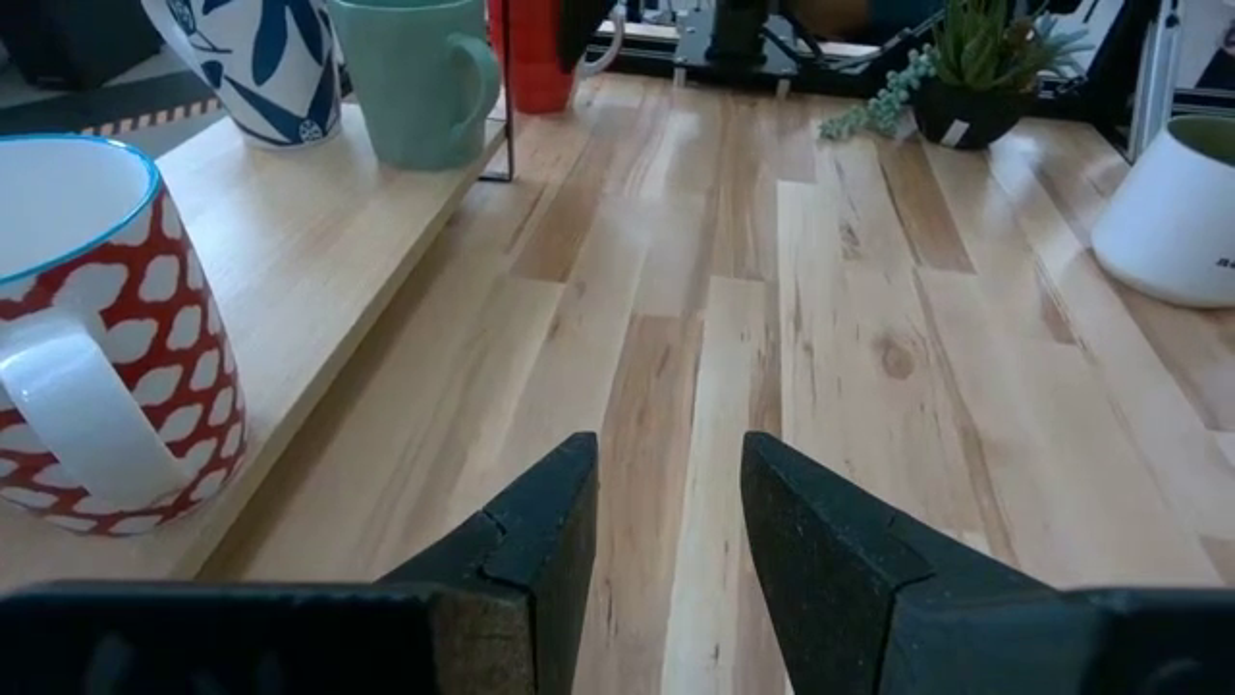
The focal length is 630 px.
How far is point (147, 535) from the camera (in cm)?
20.2
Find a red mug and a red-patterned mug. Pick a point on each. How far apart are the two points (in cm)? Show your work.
Red mug: at (543, 85), depth ≈ 55.8 cm
Red-patterned mug: at (122, 402), depth ≈ 14.4 cm
Difference across the image ≈ 25.5 cm
Depth difference = 55.8 - 14.4 = 41.4 cm
Distance = sqrt(difference across the image^2 + depth difference^2) = sqrt(25.5^2 + 41.4^2) = 48.6 cm
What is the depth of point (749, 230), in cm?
44.4
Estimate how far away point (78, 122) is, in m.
2.396
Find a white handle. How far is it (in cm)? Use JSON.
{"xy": [70, 396], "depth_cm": 13.7}
